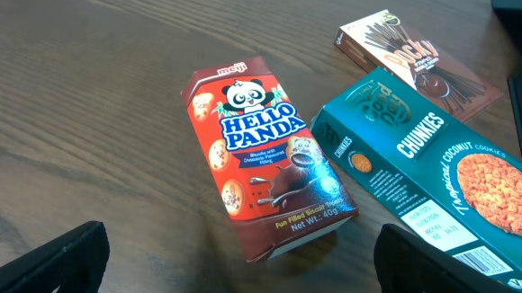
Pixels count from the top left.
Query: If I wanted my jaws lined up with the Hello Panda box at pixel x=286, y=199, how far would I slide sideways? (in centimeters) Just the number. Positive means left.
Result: -2.8
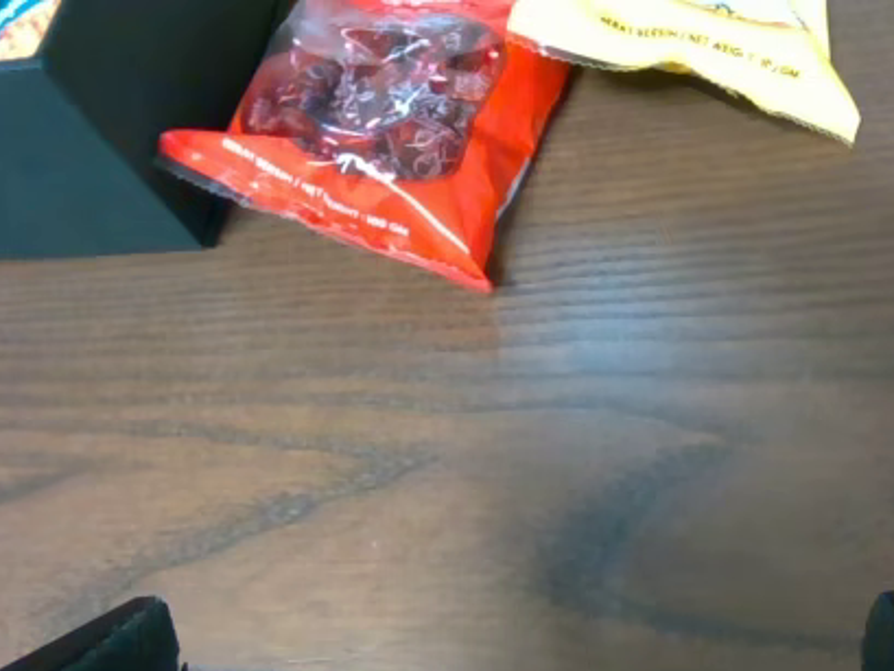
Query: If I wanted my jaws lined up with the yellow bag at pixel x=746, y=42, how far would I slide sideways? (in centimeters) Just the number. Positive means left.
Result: -6.9
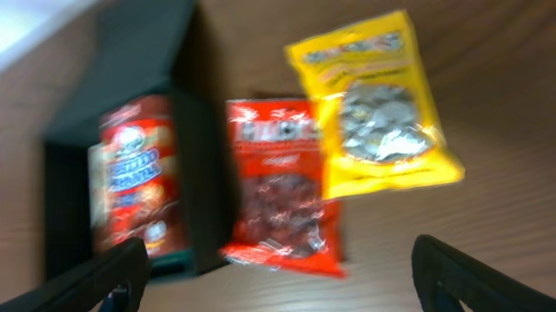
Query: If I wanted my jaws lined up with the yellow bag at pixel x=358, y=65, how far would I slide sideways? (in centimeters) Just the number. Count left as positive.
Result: -7.4
